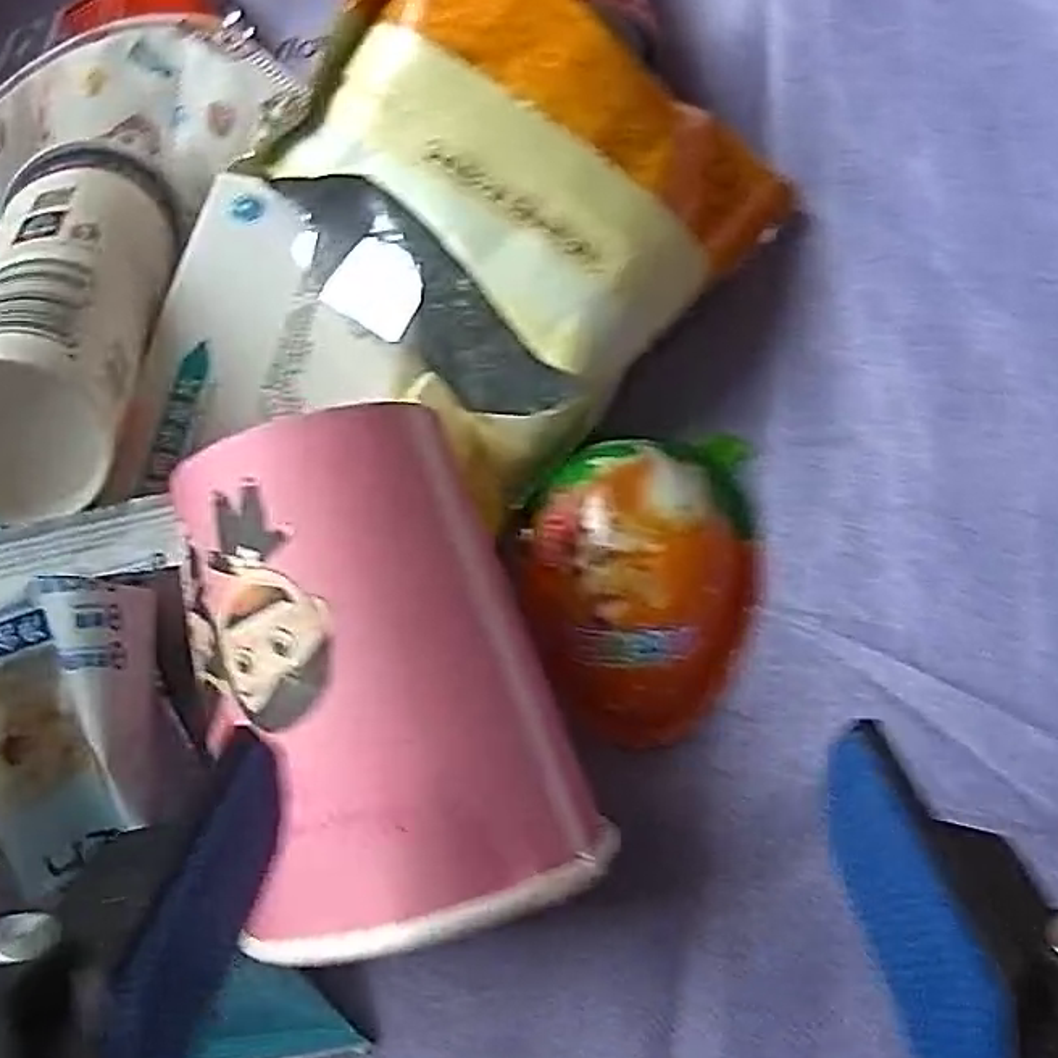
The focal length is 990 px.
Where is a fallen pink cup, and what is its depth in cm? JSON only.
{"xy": [378, 679], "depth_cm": 14.5}
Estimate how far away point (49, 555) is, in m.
0.186
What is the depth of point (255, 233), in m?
0.227
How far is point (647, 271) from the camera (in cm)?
20.1
